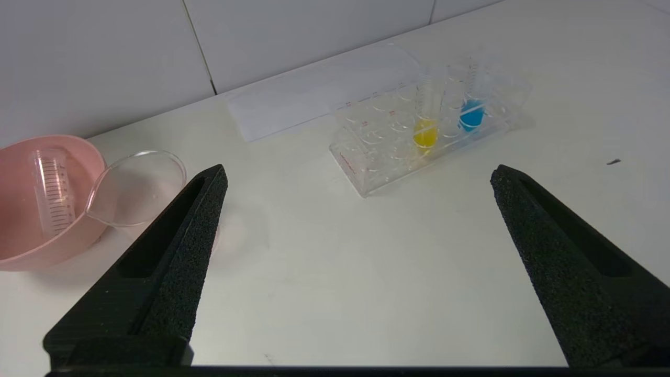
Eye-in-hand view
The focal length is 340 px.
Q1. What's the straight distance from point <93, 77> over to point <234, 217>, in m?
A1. 0.247 m

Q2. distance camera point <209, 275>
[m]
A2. 0.356 m

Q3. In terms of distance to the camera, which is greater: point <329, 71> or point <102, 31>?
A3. point <329, 71>

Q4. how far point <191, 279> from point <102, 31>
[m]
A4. 0.418 m

